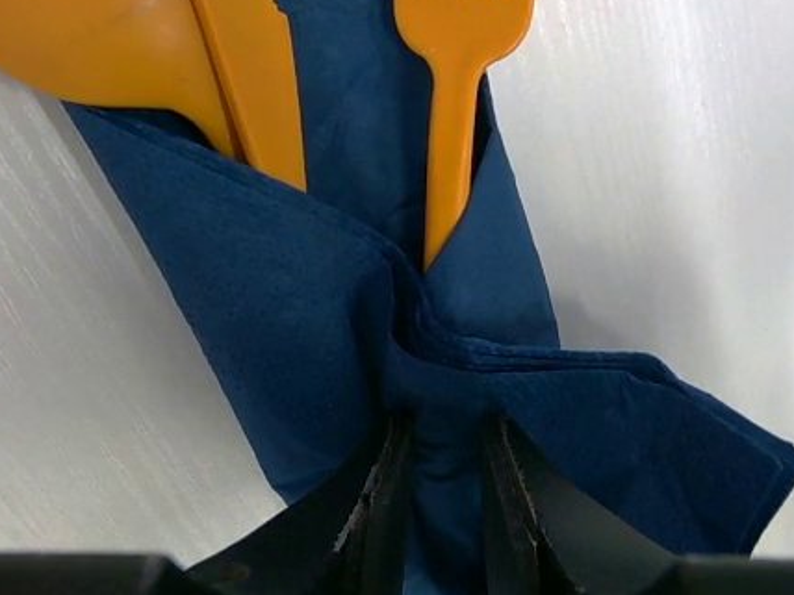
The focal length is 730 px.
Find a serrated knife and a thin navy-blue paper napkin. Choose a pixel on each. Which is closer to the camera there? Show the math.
Serrated knife: pixel (230, 10), depth ≈ 10.6 cm
Thin navy-blue paper napkin: pixel (288, 288), depth ≈ 12.7 cm
Comparison: 10.6 < 12.7
Closer: serrated knife
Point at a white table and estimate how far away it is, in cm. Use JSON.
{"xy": [754, 121], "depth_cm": 17.4}
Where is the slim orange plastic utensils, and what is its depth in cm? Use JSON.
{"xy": [453, 158], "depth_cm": 12.7}
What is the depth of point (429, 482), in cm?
14.8
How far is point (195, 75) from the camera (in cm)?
10.9
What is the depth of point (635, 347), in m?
0.183
